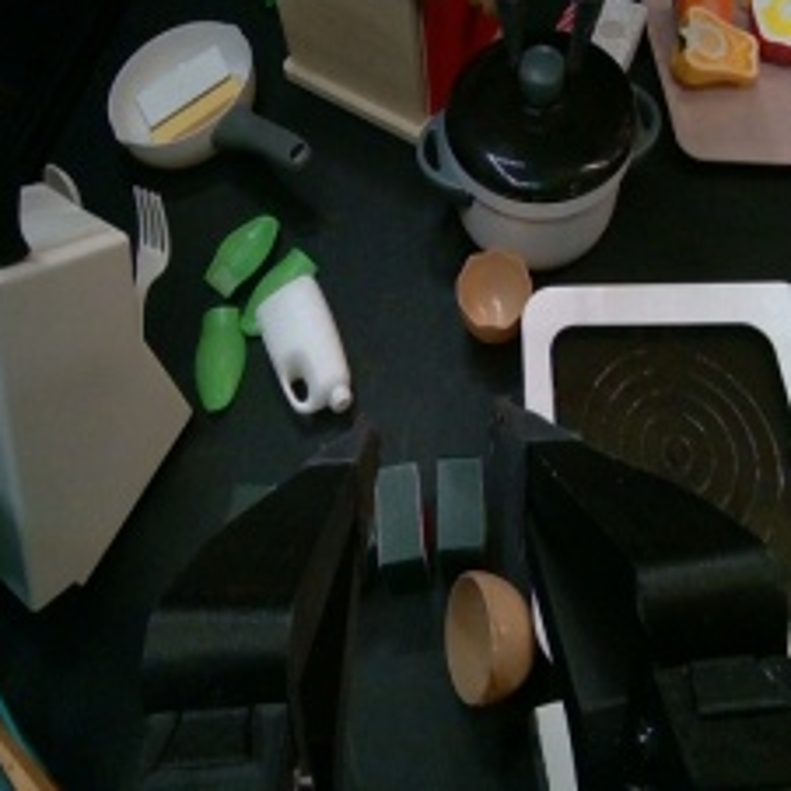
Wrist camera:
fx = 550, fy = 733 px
What is the longest measurement of the pot lid?
10.1 cm
